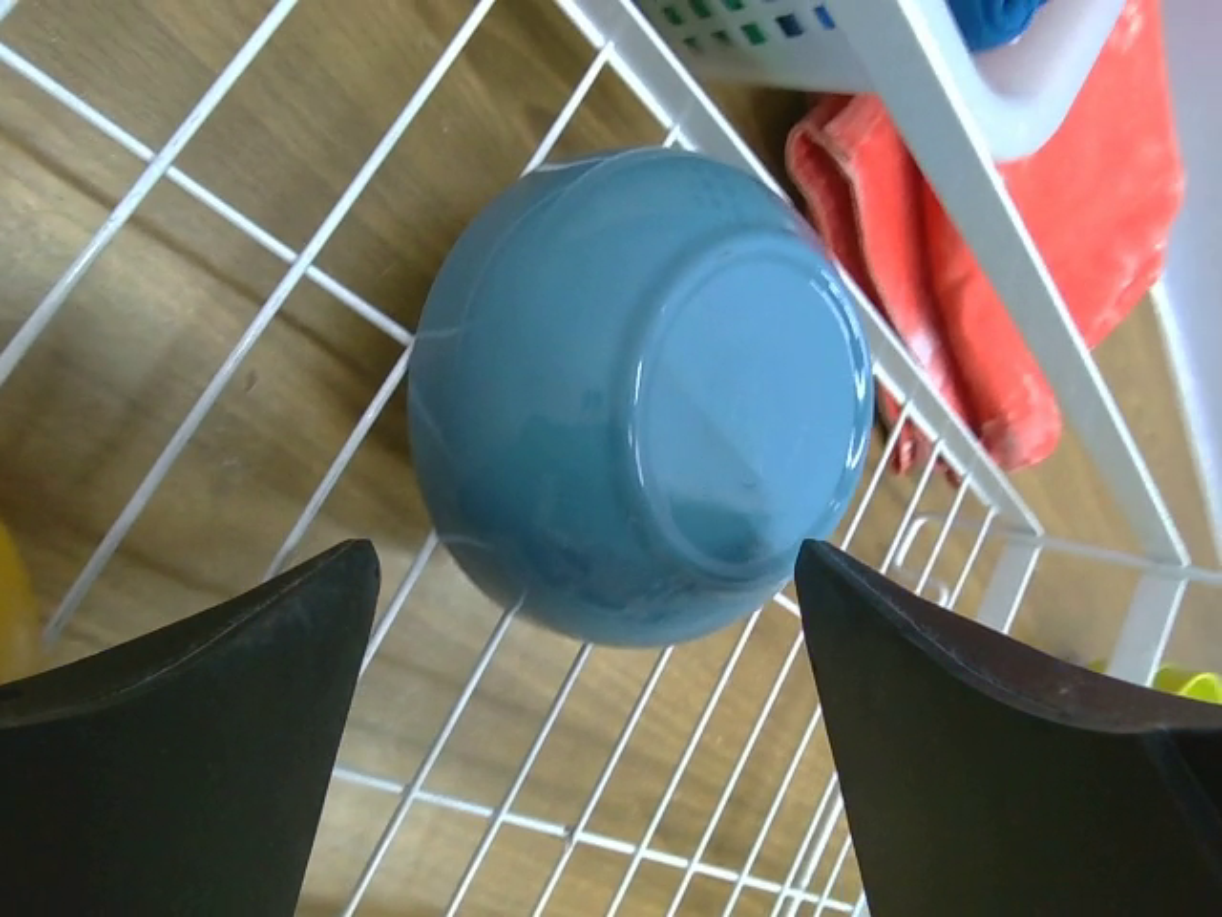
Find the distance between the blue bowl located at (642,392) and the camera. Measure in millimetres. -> Roughly 132 millimetres.
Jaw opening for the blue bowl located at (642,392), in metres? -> Close to 0.100 metres.
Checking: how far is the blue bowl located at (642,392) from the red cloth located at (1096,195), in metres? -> 0.337 metres
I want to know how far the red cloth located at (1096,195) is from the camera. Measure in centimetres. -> That's 35.3 centimetres.
